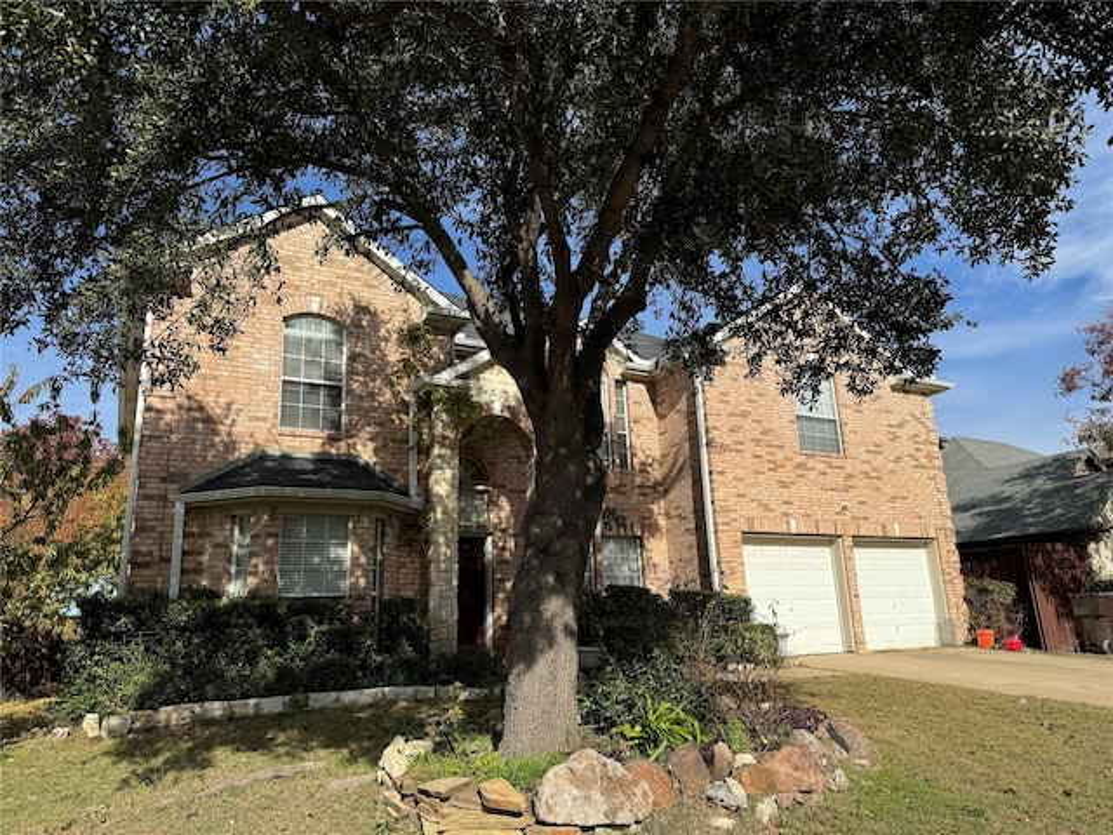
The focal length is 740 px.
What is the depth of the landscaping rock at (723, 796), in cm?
607.4
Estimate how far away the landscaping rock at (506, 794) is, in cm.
565.6
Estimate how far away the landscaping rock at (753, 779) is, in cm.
630.3
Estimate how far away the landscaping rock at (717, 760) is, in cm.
646.5
